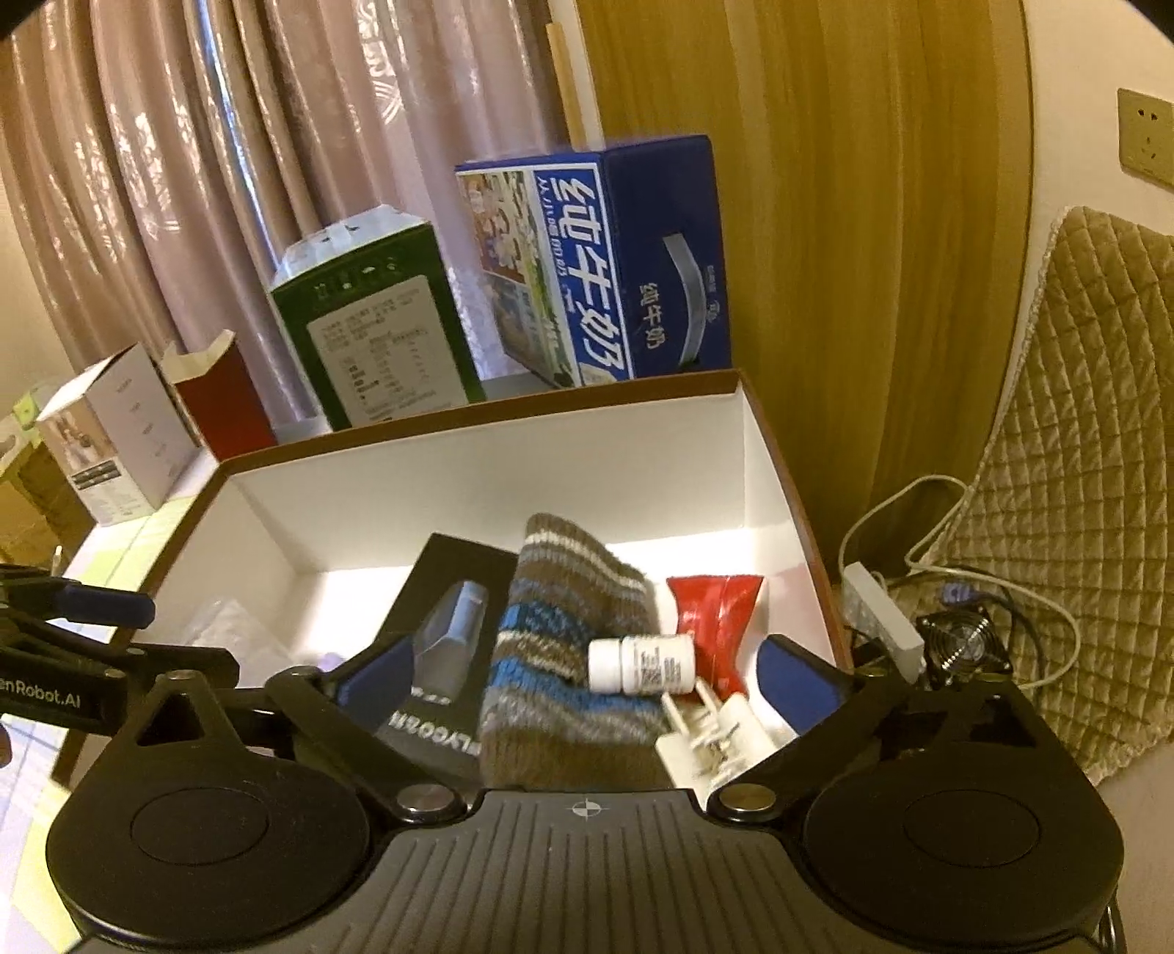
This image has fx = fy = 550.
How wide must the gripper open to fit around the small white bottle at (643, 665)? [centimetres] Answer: Looks like 2.7 cm.
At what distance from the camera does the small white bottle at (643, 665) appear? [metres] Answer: It's about 0.235 m away.
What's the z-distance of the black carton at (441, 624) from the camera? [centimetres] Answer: The camera is 26.1 cm from the black carton at (441, 624).
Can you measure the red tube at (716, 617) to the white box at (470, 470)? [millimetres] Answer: About 160 mm.
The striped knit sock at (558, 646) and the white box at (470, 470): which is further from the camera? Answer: That would be the white box.
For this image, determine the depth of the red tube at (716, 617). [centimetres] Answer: 26.2 cm from the camera.
